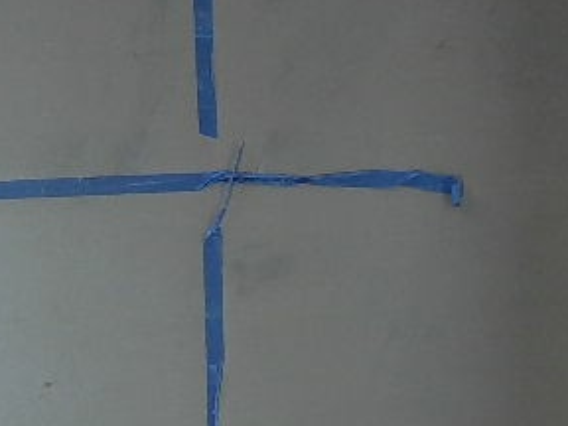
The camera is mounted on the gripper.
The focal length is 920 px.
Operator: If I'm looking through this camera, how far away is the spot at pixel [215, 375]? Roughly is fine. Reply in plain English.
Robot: Roughly 50 cm.
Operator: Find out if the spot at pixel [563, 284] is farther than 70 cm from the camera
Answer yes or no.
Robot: no
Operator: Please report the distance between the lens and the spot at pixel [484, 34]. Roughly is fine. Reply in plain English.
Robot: 49 cm or so.
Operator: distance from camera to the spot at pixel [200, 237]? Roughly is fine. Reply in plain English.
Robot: That's 49 cm.
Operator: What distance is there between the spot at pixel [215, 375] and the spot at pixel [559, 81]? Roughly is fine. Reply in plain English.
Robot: Somewhere around 24 cm.
